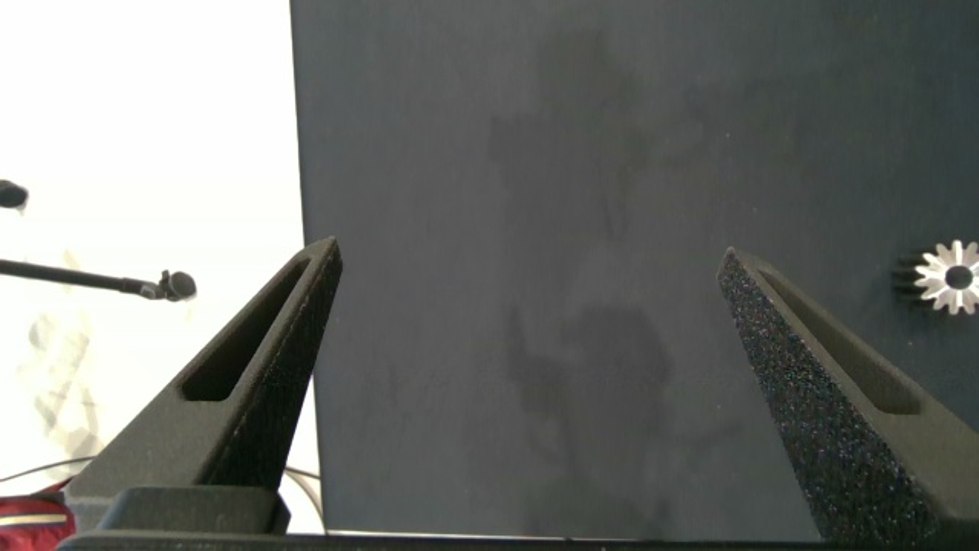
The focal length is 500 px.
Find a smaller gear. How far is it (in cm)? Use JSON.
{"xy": [946, 270], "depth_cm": 32.9}
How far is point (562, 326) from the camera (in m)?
0.418
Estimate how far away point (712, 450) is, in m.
0.390
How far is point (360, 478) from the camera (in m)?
0.455
